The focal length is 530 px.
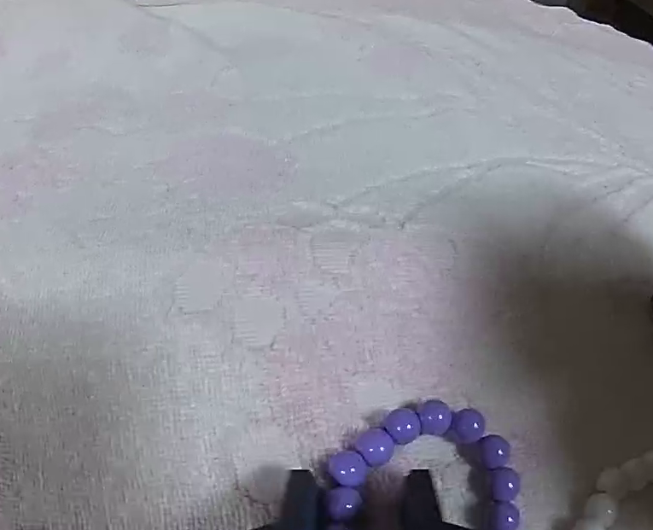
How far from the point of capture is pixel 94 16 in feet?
0.918

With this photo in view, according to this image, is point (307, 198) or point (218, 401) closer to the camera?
point (218, 401)

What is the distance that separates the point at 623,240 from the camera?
193mm

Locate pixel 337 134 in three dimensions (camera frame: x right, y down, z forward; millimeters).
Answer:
(4, -56, 218)

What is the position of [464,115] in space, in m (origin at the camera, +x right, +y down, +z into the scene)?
(0.067, -0.076, 0.247)

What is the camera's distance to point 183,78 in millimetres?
247

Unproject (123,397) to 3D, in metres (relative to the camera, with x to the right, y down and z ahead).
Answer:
(-0.054, 0.033, 0.128)

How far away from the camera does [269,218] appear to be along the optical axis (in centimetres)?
17.4

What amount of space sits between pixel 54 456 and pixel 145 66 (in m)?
0.209

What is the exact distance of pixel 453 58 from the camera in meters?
0.302

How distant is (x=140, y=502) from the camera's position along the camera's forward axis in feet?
0.367

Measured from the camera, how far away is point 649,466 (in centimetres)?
12.4

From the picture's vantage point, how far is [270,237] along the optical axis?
16.7 centimetres

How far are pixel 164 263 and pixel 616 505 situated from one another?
150 mm

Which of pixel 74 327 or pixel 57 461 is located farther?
pixel 74 327

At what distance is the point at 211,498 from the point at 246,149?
5.33 inches

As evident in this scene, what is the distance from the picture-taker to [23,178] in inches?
7.31

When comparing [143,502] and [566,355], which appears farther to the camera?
[566,355]

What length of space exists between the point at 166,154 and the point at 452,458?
0.154 metres

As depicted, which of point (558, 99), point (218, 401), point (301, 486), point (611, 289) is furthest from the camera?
point (558, 99)

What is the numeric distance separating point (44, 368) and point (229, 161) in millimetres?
103

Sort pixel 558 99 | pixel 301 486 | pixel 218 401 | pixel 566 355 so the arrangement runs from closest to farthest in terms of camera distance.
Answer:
1. pixel 301 486
2. pixel 218 401
3. pixel 566 355
4. pixel 558 99

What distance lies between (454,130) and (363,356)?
137 millimetres
